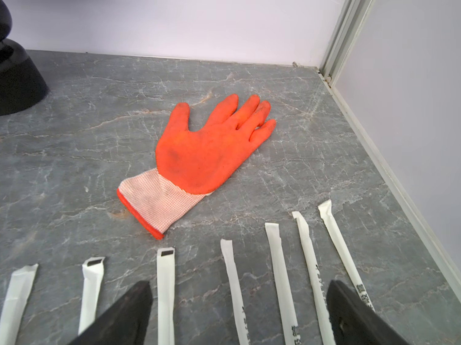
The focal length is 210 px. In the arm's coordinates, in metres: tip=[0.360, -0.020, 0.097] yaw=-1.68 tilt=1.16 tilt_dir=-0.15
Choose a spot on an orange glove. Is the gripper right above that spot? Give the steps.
Orange glove: pixel (200, 158)
Spot straight below the gripper: (228, 321)
Offset right in the picture ≈ -0.039 m
Offset up in the picture ≈ 0.143 m
Picture right, in the arm's axes = (cos(yaw), sin(yaw)) = (cos(-1.68), sin(-1.68)) = (-0.109, -0.994)
Picture up, in the arm's axes = (-sin(yaw), cos(yaw)) = (0.994, -0.109)
Move = offset right · picture right + offset up · picture up = -0.039 · (-0.109, -0.994) + 0.143 · (0.994, -0.109) = (0.146, 0.023) m
Goal = tip + move = (0.360, -0.020) + (0.146, 0.023) = (0.506, 0.003) m
Length of the move = √(0.146² + 0.023²) = 0.148 m
Lined up (within 0.02 m)? 0.148 ≥ 0.02, so no
